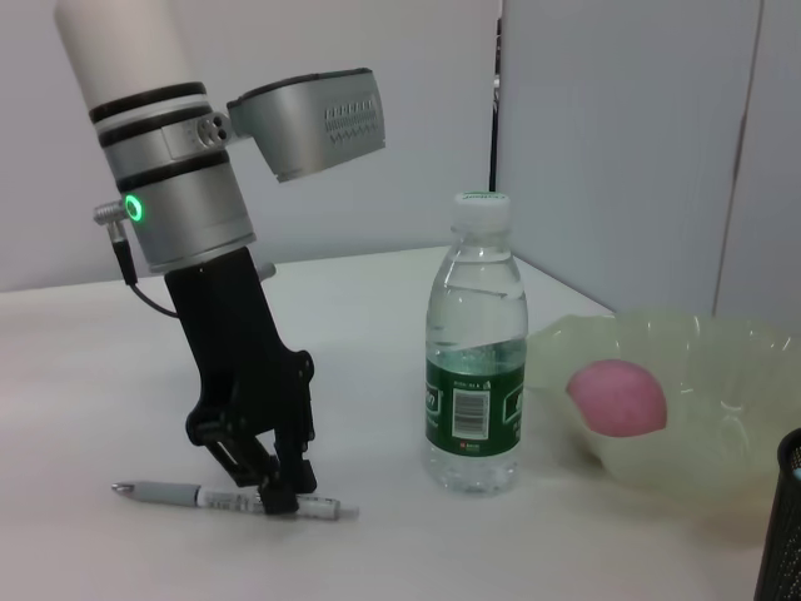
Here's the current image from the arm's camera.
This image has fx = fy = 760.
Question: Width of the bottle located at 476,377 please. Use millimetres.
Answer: Somewhere near 58 millimetres.

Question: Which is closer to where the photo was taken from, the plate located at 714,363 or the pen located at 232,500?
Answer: The pen, I think.

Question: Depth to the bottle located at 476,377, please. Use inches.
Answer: Around 17.0 inches.

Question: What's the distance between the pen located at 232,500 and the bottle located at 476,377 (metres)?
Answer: About 0.161 metres.

